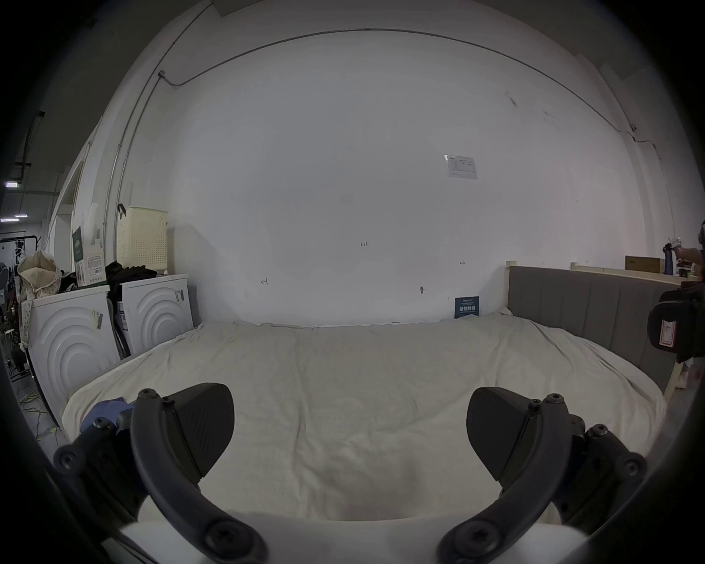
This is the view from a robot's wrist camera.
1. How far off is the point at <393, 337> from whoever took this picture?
92.6 centimeters
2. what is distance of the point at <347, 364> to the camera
68.4 centimeters
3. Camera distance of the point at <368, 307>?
122.9 centimeters
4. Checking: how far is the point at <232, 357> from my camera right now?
69.5 centimeters
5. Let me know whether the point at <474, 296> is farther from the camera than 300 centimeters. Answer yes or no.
No
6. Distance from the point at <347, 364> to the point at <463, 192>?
120.0 centimeters
